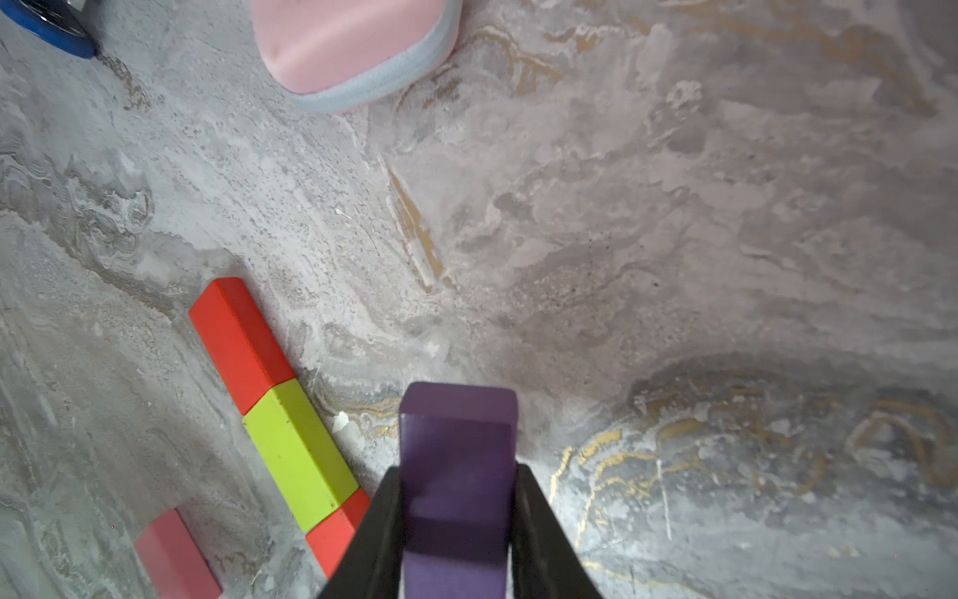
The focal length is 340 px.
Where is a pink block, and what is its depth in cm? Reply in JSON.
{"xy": [167, 552], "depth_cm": 20.3}
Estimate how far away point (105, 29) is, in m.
0.211
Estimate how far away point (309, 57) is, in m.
0.112
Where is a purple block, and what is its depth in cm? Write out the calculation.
Position in the image: (457, 421)
Edges: (402, 490), (513, 490)
Span in pixels = 513 - 402 = 111 px
Real span ≈ 2.7 cm
Depth = focal length * real span / span in pixels = 340 * 2.7 / 111 = 8.3 cm
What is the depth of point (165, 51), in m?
0.192
